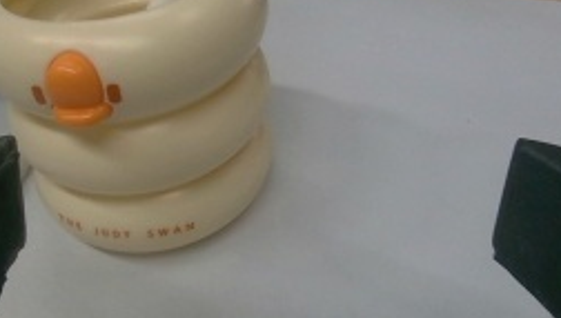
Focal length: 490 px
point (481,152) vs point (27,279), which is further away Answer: point (481,152)
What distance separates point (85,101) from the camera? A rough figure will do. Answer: approximately 13 cm
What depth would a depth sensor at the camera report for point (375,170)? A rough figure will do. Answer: approximately 23 cm
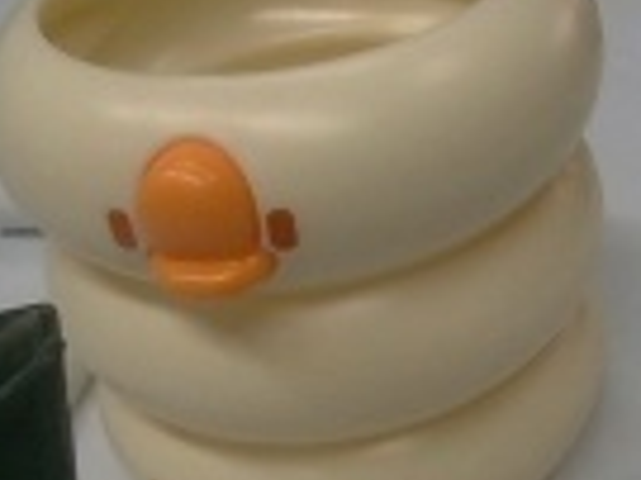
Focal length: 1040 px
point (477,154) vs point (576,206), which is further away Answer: point (576,206)
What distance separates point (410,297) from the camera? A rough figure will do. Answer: approximately 15 cm
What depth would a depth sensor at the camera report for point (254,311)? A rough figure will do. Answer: approximately 16 cm
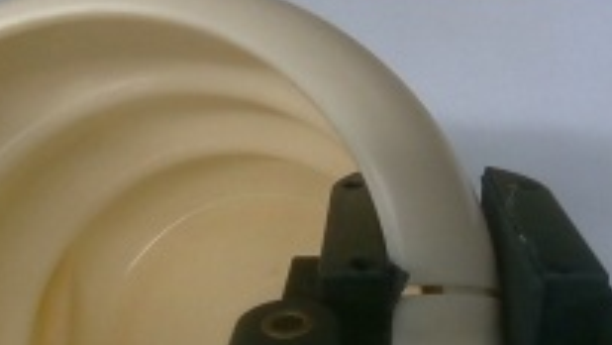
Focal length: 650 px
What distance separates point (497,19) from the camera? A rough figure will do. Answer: approximately 25 cm
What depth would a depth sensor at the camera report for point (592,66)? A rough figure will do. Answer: approximately 23 cm
